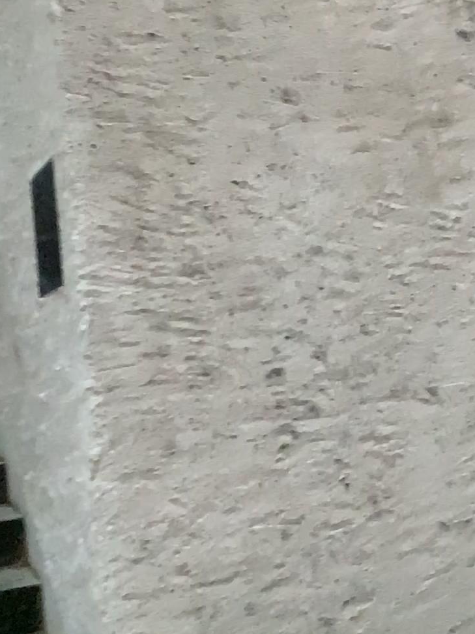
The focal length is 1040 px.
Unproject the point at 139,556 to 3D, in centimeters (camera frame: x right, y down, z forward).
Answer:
(-25, 61, 276)

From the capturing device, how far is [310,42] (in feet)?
11.2

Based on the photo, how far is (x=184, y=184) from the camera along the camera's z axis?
3.02m

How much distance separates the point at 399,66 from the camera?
3.63 metres

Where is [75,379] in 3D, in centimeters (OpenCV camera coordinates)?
(-44, 17, 285)

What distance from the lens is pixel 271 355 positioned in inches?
122

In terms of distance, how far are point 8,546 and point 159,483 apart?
122 centimetres

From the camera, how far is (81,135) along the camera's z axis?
9.39ft

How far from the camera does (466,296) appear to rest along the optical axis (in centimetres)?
363

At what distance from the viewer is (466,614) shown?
11.0 ft

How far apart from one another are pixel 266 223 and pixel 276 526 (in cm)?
88

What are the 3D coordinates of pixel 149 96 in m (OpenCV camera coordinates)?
(-0.26, -0.64, 2.98)

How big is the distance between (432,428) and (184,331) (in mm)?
967

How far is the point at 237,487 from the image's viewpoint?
296 cm

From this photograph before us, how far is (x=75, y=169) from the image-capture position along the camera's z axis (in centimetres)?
286
